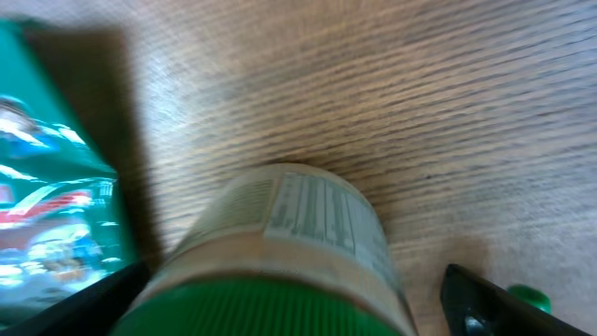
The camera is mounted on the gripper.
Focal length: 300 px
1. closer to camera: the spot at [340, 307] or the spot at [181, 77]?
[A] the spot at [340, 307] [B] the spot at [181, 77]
A
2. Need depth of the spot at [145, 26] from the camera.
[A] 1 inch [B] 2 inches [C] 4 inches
C
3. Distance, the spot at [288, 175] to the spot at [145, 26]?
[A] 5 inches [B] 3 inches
B
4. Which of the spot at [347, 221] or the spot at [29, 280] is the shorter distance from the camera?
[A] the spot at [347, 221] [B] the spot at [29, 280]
A
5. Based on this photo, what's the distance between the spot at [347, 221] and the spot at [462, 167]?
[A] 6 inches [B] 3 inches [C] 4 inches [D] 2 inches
D
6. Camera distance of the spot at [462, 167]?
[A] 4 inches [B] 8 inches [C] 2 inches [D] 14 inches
A
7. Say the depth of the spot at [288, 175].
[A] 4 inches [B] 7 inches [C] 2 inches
A
